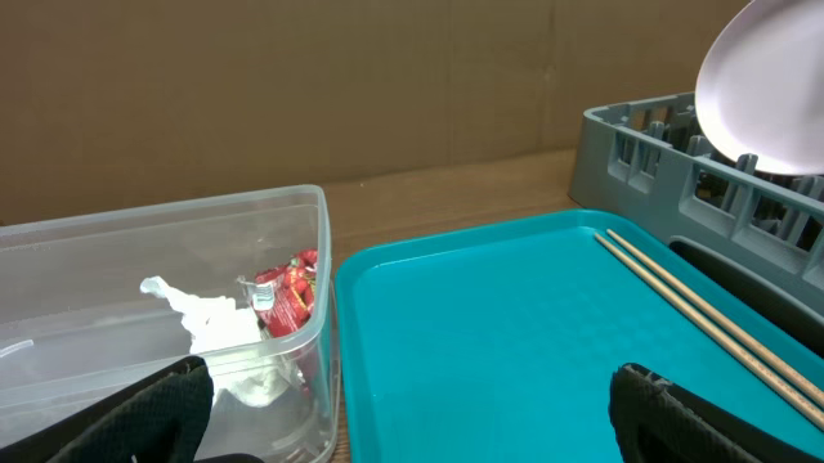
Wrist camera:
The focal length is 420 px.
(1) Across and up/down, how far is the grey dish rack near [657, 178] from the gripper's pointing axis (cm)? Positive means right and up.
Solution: (+22.5, -5.2)
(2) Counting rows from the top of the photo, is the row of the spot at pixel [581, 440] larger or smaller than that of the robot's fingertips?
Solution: larger
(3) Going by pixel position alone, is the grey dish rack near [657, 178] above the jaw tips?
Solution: yes
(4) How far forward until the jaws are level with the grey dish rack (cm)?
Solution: 29.7
